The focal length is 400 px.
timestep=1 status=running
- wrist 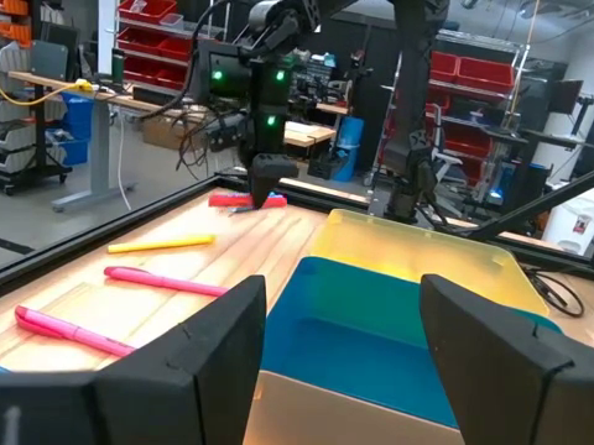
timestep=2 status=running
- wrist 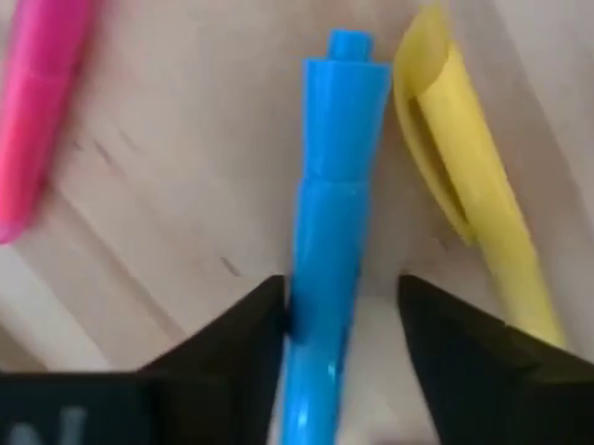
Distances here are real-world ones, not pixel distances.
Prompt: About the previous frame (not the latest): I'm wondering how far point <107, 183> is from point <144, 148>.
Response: They're about 1.33 m apart.

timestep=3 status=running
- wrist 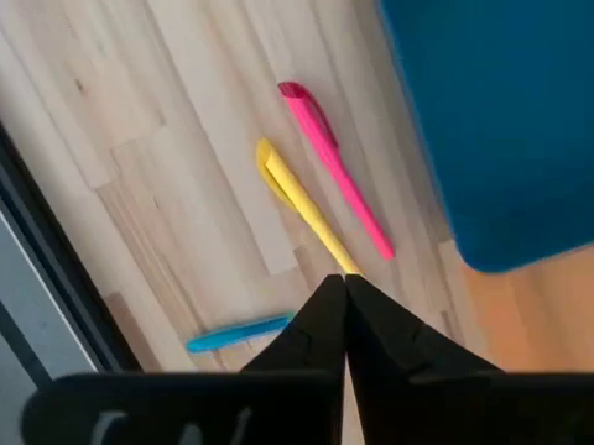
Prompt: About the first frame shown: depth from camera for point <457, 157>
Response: It's about 3.52 m away.

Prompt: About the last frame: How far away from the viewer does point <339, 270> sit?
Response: The depth is 0.29 m.

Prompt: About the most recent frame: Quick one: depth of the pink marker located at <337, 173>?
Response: Looks like 0.26 m.

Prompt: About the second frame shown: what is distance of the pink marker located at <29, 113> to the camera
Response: Somewhere near 0.10 m.

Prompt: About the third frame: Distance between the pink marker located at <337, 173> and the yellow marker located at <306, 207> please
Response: roughly 0.03 m

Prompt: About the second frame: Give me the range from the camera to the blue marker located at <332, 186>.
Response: Roughly 0.09 m.

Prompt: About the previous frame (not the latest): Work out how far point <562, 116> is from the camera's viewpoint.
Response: It's roughly 0.09 m from the lens.

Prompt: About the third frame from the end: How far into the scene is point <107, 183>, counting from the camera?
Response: About 2.82 m from the camera.

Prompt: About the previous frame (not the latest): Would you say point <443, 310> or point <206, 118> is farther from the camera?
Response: Point <206, 118> is more distant.

